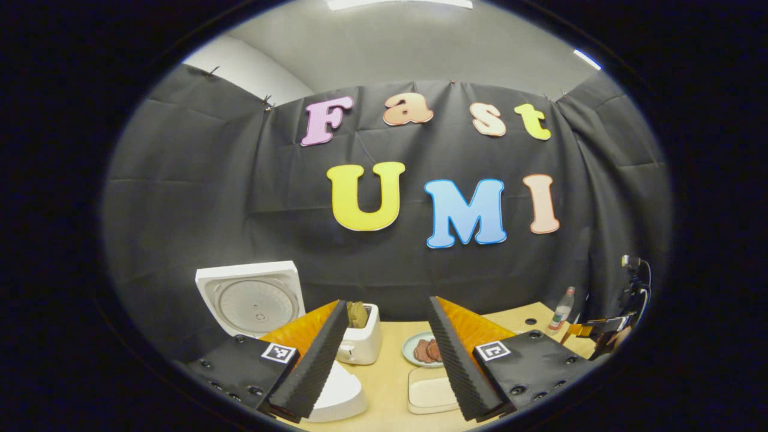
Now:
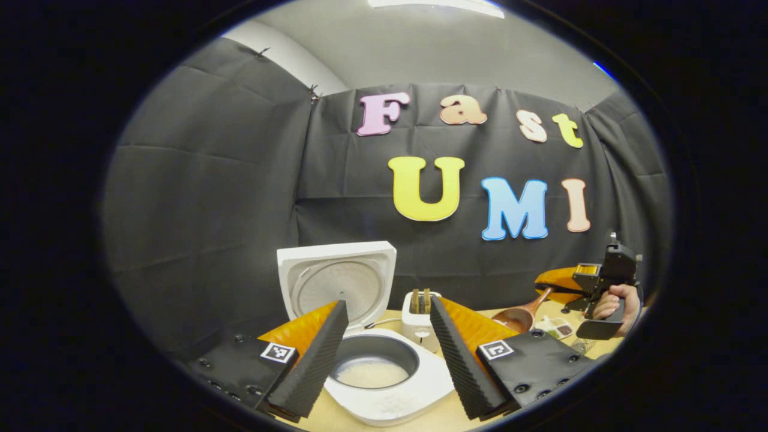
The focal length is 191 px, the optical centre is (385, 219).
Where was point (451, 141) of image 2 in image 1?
[393, 144]
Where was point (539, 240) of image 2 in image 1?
[496, 245]
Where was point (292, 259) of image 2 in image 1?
[204, 278]
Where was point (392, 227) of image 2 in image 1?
[335, 238]
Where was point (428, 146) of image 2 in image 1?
[368, 151]
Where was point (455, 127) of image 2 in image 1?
[398, 128]
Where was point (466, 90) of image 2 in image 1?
[415, 87]
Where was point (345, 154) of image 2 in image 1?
[289, 166]
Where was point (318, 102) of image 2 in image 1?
[269, 113]
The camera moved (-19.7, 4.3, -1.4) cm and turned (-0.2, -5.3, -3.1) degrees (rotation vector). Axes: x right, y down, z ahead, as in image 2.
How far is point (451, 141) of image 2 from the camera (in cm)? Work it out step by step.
Same point in image 1: (393, 144)
Lens distortion: too large to triangulate
Depth: about 84.0 cm
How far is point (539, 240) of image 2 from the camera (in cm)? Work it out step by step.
Same point in image 1: (496, 245)
Lens distortion: too large to triangulate
Depth: about 71.3 cm
